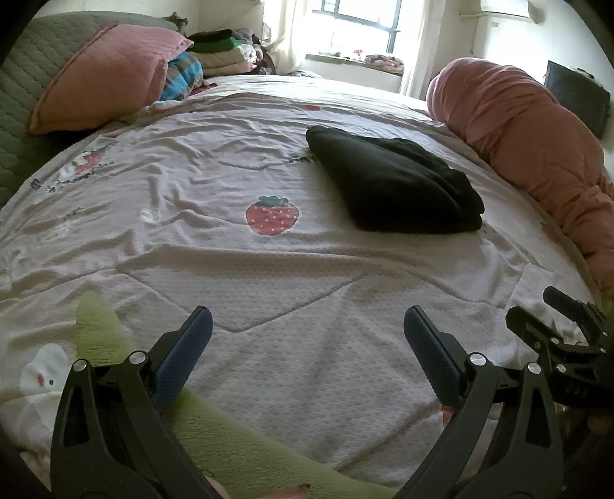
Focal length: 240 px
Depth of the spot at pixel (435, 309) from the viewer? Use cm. 17.6 centimetres.
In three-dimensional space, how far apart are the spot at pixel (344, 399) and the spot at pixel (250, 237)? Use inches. 6.3 inches.
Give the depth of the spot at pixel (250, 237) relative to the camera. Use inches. 8.6 inches.
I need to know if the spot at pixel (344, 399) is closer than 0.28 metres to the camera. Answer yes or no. Yes.
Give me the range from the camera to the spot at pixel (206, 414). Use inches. 3.8 inches.
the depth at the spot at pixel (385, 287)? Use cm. 18.8 centimetres.
